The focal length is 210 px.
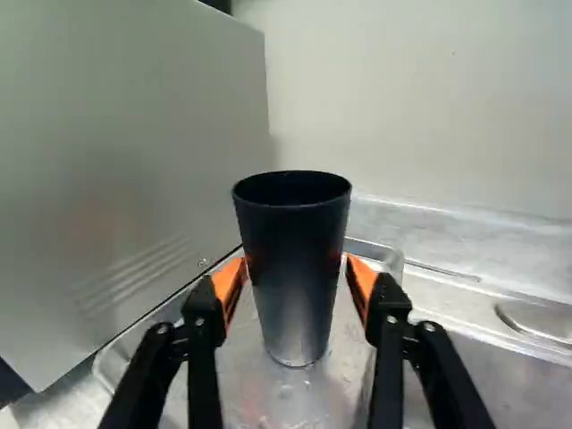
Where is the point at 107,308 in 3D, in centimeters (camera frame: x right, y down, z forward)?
(-16.8, 7.7, 18.9)

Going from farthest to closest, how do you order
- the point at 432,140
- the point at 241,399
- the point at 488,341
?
1. the point at 432,140
2. the point at 488,341
3. the point at 241,399

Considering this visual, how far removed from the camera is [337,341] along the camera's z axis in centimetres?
22.6

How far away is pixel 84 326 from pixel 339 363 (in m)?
0.227

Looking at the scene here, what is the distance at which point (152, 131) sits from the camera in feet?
0.635

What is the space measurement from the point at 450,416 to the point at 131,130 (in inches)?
10.66

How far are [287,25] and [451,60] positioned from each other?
0.801 feet

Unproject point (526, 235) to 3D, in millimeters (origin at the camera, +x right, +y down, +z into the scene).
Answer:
(312, 17, 279)

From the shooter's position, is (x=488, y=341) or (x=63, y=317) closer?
(x=63, y=317)

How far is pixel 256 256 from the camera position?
0.138 metres

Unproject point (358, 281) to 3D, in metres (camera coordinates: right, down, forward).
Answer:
(0.046, 0.042, 0.153)

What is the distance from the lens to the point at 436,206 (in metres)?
0.327

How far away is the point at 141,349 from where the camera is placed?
0.346 feet

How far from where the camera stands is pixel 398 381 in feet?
0.297

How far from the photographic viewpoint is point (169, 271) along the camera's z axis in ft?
0.785

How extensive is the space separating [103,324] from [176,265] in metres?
0.080

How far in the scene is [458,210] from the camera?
313 millimetres

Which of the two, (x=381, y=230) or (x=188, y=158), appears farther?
(x=381, y=230)

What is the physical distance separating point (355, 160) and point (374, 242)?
0.146 meters

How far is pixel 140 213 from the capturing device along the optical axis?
19.9cm

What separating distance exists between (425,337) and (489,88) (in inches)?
12.70

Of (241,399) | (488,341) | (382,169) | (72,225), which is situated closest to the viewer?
(72,225)
